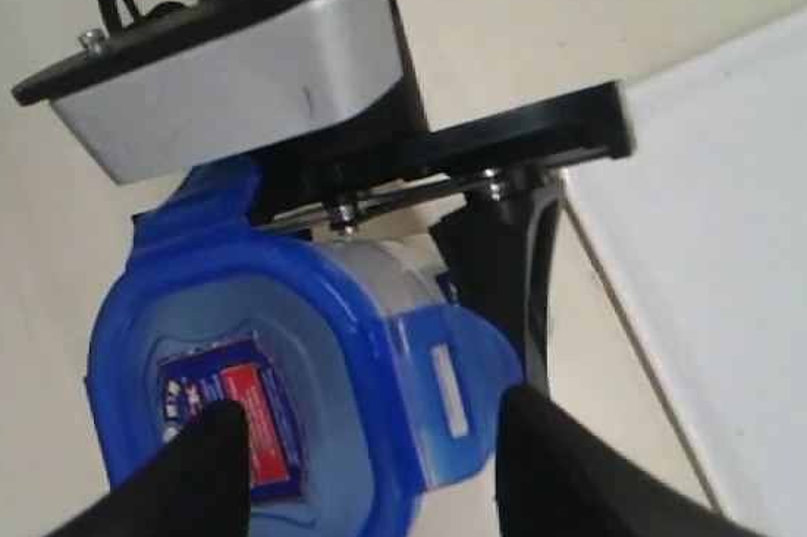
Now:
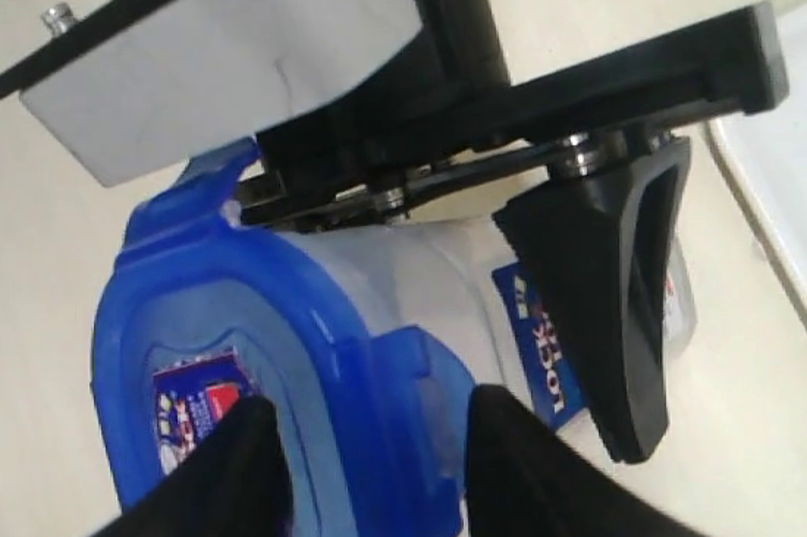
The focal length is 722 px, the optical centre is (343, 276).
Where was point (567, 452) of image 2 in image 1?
on the gripper
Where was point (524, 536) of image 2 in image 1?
on the gripper
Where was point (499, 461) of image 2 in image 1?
on the gripper
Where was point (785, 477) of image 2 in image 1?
hidden
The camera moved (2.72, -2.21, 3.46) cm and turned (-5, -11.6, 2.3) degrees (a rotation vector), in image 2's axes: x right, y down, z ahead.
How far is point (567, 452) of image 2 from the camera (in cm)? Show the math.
In image 1: it moves with the camera, so can't triangulate
Estimated depth ≈ 9.3 cm
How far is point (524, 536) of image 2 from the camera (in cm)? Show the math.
In image 1: it moves with the camera, so can't triangulate
Estimated depth ≈ 8.8 cm
